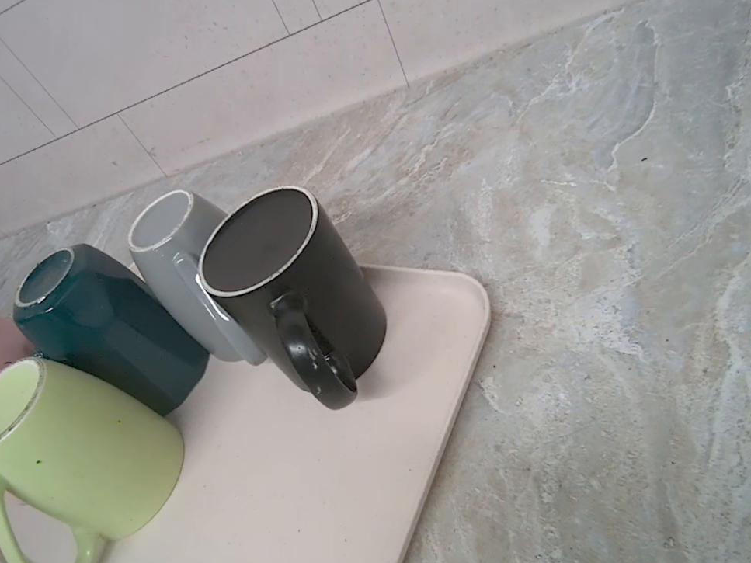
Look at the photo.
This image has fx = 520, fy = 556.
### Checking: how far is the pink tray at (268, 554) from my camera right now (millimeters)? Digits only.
298

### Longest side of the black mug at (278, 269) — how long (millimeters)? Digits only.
122

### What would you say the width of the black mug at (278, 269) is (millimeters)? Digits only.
73

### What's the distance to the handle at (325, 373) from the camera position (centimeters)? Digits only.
27.0

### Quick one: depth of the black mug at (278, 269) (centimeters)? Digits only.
27.5

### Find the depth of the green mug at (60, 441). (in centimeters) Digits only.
29.3

